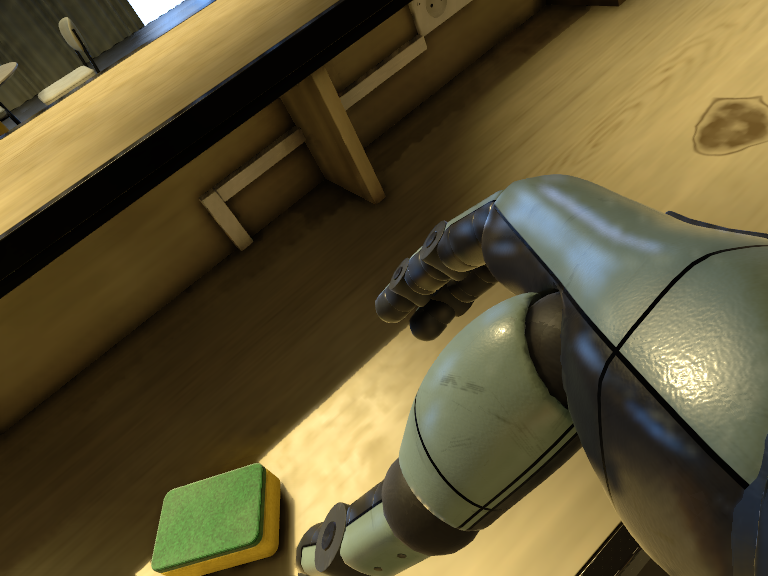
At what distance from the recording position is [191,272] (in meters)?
0.697

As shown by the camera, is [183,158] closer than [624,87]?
Yes

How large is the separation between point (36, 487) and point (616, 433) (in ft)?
2.159

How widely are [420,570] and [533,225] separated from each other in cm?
32.3

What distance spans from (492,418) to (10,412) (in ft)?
2.412

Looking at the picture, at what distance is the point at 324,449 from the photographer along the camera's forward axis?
45.0 cm

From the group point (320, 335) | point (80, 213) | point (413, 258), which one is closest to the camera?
point (413, 258)

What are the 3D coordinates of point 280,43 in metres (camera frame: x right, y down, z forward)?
(-0.100, -0.236, 0.502)

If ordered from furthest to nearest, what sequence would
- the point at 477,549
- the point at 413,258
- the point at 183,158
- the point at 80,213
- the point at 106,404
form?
the point at 106,404 > the point at 183,158 > the point at 80,213 > the point at 477,549 > the point at 413,258

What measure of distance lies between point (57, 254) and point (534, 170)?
1.612ft

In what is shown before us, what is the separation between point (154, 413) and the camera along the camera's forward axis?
1.841 ft

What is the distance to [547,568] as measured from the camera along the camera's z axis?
32.9cm

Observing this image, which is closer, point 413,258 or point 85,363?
point 413,258

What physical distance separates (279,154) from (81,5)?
7.589m

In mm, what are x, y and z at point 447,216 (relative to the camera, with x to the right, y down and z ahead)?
(73, -82, 596)

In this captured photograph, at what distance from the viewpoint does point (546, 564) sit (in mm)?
331

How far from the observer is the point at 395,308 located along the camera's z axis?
20.5 cm

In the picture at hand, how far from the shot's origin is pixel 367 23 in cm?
54.6

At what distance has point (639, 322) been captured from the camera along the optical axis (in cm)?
6.8

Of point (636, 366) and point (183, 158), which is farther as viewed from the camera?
point (183, 158)

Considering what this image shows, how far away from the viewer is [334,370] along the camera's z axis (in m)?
0.506

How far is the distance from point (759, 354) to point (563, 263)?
0.125ft

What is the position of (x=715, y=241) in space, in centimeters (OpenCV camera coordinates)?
(4.5, -0.6, 7.1)
